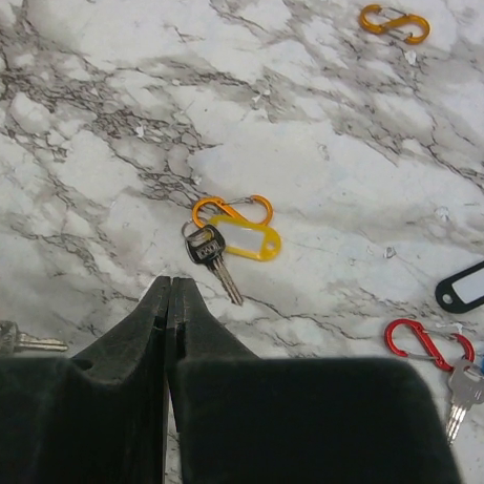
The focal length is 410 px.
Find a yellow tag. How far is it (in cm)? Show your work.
Location: (256, 242)
Opposite edges: (220, 232), (280, 248)
Apparent size = sqrt((280 - 220)**2 + (248 - 232)**2) = 62 px
Real size ~ 3.9 cm
Distance from the camera = focal length * real size / apparent size = 410 * 3.9 / 62 = 25.8 cm
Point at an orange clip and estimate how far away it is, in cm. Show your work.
Location: (407, 19)
Opposite edges: (360, 13), (428, 34)
Apparent size = sqrt((428 - 360)**2 + (34 - 13)**2) = 71 px
Real size ~ 5.3 cm
Distance from the camera = focal length * real size / apparent size = 410 * 5.3 / 71 = 30.6 cm
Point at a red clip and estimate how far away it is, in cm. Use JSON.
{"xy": [422, 334], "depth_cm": 24.0}
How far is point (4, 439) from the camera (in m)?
0.030
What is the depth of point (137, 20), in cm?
32.1
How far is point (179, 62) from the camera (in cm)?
30.8
